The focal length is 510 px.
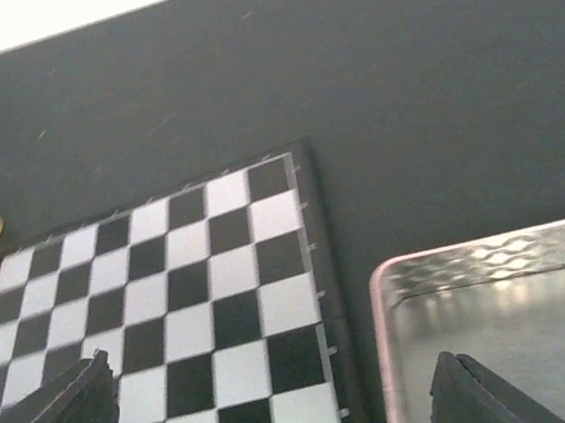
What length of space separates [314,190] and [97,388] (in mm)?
249

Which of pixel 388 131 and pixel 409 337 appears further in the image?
pixel 388 131

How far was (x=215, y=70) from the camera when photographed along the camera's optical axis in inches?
18.37

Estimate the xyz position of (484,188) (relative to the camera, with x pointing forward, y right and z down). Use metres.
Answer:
(0.299, 0.118, -0.013)

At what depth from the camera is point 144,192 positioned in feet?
1.337

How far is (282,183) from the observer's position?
1.109ft

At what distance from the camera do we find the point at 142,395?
0.940 ft

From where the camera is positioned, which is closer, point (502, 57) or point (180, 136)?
point (502, 57)

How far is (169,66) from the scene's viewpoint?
1.648ft

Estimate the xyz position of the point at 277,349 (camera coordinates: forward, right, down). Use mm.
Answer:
(273, -3, 74)

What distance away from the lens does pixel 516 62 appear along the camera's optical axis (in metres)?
0.342

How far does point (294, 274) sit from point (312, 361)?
2.11 inches

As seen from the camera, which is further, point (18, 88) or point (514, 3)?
point (18, 88)

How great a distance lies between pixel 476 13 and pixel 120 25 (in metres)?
0.413

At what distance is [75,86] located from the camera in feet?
1.818

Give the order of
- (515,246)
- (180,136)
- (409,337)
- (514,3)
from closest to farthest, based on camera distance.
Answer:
(515,246), (409,337), (514,3), (180,136)

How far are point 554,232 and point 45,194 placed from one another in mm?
412

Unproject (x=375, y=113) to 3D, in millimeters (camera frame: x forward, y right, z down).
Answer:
(362, 66, -70)

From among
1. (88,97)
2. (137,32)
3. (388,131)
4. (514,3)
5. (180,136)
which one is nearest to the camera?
(388,131)

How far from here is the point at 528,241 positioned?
0.770ft

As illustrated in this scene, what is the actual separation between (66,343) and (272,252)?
153 millimetres

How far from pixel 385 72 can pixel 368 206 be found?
0.396 feet

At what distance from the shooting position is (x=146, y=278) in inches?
13.17
